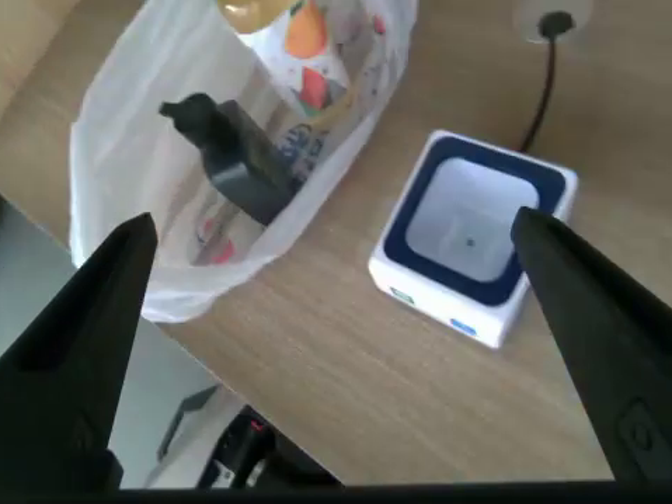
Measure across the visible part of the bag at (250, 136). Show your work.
Actual span: about 19.7 cm
Edges: (116, 44), (330, 192)
Apparent span = sqrt((330 - 116)^2 + (192 - 44)^2) = 260 px
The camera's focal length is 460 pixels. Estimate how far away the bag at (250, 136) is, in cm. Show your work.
Distance = focal length * actual span / apparent span = 460 * 19.7 / 260 = 34.9 cm
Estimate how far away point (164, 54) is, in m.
0.361
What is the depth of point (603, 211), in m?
0.319
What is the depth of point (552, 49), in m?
0.366
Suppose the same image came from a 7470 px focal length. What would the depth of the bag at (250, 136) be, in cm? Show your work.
Distance = focal length * actual span / apparent span = 7470 * 19.7 / 260 = 566.0 cm
